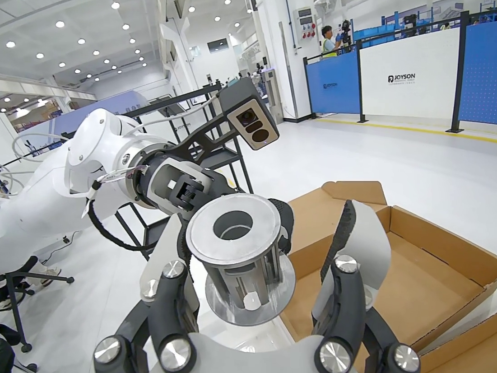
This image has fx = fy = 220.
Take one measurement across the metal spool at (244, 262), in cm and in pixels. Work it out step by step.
Physical size: about 7.5 cm
Opposite edges: (222, 196), (264, 322)
Size in the image = sqrt((264 - 222)^2 + (322 - 196)^2) = 133 px
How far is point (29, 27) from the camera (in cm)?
339.7
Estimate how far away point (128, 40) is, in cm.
474.3
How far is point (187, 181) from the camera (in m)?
0.18
